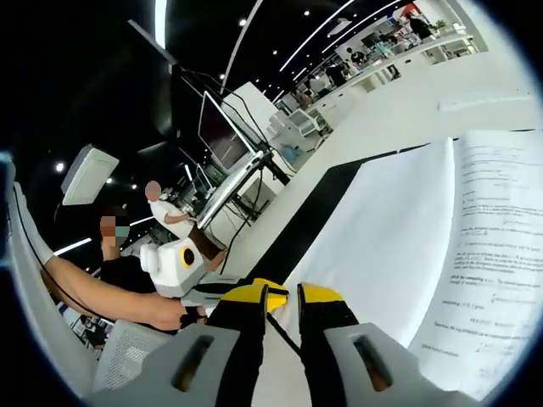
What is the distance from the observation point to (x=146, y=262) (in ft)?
0.565

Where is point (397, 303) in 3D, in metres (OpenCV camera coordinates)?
(0.091, 0.073, 0.100)

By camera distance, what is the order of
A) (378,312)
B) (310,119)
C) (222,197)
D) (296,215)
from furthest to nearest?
(310,119)
(222,197)
(296,215)
(378,312)

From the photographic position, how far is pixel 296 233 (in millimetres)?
311

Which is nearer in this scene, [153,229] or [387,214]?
[387,214]

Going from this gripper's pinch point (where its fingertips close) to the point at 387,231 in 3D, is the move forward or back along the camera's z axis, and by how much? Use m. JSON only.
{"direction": "forward", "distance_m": 0.036}

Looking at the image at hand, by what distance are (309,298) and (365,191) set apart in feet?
0.681

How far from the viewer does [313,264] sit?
219mm

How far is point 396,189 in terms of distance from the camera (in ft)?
0.627

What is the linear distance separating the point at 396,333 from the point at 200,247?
221.7 cm

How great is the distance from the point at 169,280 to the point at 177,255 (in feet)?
0.114

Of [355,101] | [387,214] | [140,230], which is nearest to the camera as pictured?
[387,214]

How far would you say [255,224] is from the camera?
0.507 metres

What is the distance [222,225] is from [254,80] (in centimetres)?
440.3

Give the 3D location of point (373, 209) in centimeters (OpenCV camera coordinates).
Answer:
(12.0, 0.2, 20.5)

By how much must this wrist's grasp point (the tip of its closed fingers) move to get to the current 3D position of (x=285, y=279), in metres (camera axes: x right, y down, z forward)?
(0.005, 0.040, 0.112)

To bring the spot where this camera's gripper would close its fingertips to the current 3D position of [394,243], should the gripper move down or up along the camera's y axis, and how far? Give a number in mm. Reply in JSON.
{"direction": "up", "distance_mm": 27}

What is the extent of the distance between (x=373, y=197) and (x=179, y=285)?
0.277 metres

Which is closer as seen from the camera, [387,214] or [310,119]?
[387,214]

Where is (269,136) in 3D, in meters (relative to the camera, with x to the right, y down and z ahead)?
(-0.224, -1.695, 4.030)

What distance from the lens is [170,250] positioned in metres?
0.189

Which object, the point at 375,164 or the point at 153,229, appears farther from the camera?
the point at 153,229

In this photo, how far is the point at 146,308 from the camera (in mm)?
173

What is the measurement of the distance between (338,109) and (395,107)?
7.398ft

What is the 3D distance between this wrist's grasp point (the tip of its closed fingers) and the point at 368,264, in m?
0.088

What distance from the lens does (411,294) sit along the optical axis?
9.5cm

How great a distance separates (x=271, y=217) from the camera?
45.9cm
